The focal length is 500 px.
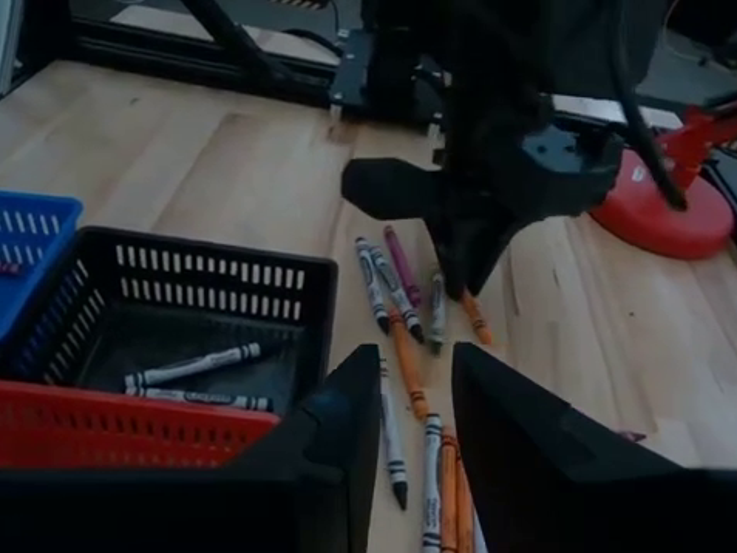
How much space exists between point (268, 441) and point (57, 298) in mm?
259

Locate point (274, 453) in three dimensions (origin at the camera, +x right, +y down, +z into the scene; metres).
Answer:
(-0.011, 0.022, 0.061)

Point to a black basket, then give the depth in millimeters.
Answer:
(178, 314), 324 millimeters

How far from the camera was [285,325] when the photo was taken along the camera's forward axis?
330 mm

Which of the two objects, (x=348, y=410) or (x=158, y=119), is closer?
(x=348, y=410)

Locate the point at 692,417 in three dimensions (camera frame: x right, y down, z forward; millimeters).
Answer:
(219, 95, 336)

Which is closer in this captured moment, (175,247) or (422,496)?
(422,496)

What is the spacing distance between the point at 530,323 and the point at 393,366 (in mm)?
117

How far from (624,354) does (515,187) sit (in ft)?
0.559

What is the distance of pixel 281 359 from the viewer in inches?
12.35

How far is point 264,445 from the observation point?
0.207 ft

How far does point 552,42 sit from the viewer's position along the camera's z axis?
0.225 m

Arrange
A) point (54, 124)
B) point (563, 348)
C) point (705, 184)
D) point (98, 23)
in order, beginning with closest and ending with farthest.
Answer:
point (563, 348) < point (54, 124) < point (705, 184) < point (98, 23)

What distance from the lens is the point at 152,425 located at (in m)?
0.228

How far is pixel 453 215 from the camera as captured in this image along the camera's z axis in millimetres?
320

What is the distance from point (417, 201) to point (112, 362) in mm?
204

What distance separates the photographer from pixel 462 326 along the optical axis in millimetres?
361

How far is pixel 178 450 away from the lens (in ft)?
0.778
